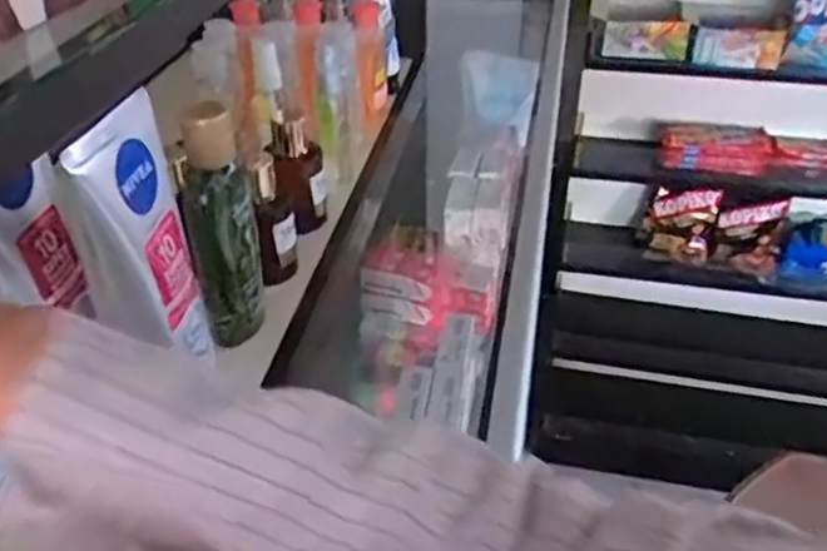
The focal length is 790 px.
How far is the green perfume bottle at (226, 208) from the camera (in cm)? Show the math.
Endpoints: (206, 101), (236, 346)
True span ≈ 14.5 cm
Span in pixels = √((236 − 206)² + (346 − 101)²) = 247 px
Distance = focal length × true span ÷ span in pixels = 790 × 14.5 ÷ 247 = 46.4 cm
